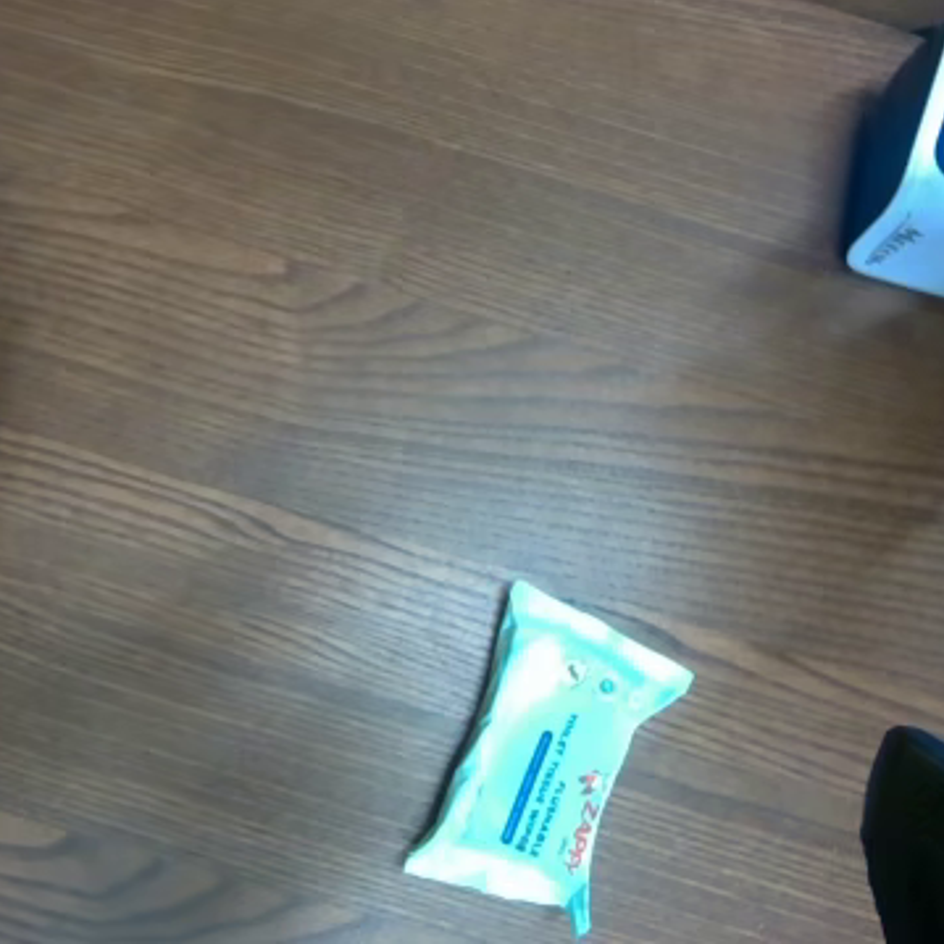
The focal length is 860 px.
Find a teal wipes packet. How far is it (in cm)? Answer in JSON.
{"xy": [579, 682], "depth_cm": 37.3}
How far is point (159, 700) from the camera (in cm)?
38.1
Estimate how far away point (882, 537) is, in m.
0.428
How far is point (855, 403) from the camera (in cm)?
44.2
